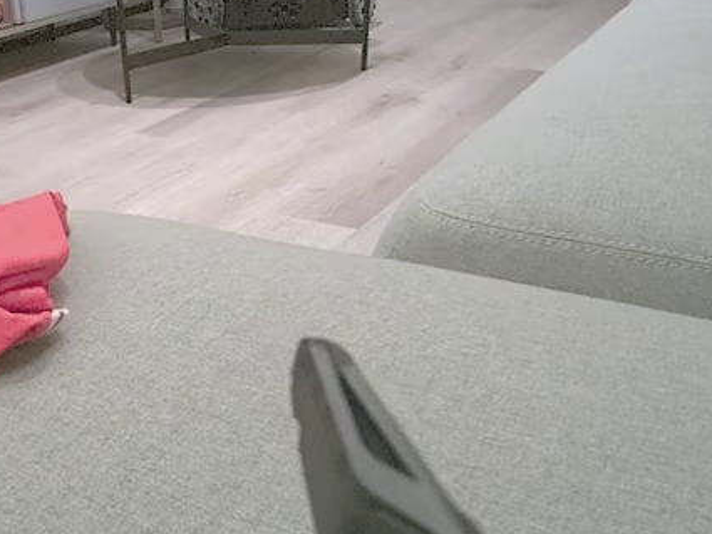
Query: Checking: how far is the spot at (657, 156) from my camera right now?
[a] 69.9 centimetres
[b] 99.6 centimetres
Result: [a]
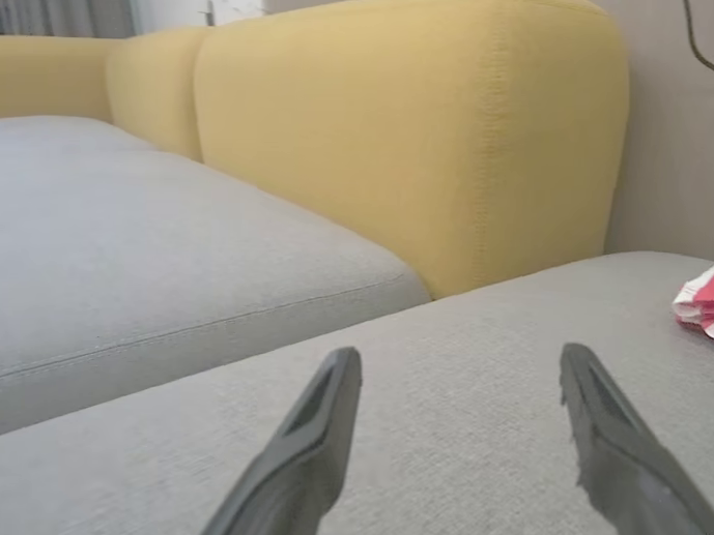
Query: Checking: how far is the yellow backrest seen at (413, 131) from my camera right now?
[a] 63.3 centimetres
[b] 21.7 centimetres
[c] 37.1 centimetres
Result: [a]
